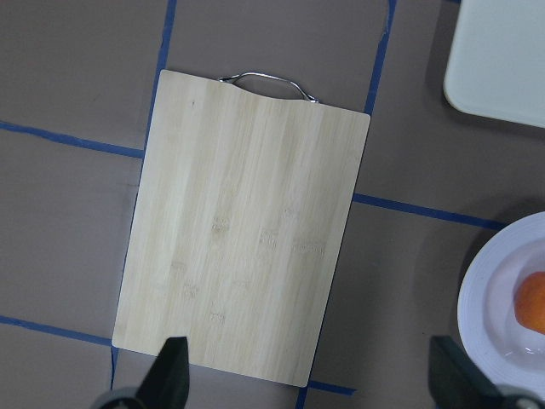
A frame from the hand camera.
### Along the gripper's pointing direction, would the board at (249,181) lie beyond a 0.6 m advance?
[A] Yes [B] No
[B] No

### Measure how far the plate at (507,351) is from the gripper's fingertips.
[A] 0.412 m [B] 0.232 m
[A] 0.412 m

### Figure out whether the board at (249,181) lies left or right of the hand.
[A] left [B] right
[A] left

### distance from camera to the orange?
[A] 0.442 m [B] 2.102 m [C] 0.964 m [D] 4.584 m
[A] 0.442 m

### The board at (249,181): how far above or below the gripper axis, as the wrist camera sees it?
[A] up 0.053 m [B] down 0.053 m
[A] up 0.053 m

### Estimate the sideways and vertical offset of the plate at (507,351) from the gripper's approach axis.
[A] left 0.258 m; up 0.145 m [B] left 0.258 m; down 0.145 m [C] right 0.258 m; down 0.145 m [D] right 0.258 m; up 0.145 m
[C] right 0.258 m; down 0.145 m

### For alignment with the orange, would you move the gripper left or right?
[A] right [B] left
[A] right

